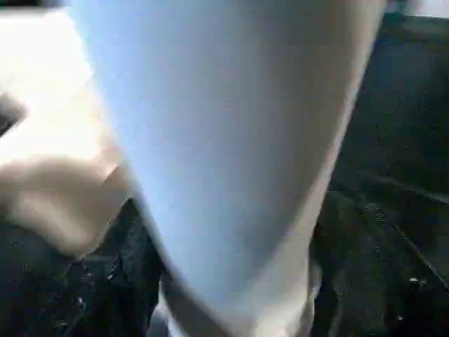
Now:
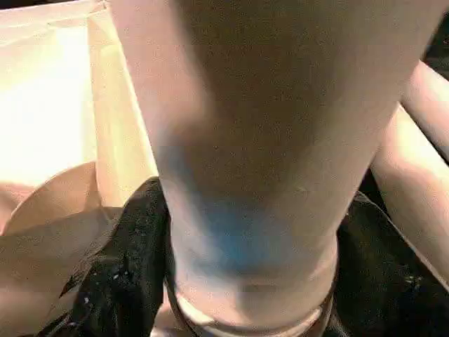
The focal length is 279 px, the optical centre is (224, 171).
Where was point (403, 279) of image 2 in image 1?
on the gripper
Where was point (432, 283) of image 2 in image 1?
on the gripper
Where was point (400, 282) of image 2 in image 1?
on the gripper
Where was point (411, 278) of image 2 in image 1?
on the gripper
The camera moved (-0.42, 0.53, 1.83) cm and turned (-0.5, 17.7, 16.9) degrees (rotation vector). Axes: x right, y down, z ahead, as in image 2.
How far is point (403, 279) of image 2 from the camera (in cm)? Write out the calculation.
Match in image 1: it moves with the camera, so can't triangulate
Depth ~ 6.0 cm
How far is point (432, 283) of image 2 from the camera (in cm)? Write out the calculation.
Match in image 1: it moves with the camera, so can't triangulate
Depth ~ 5.7 cm
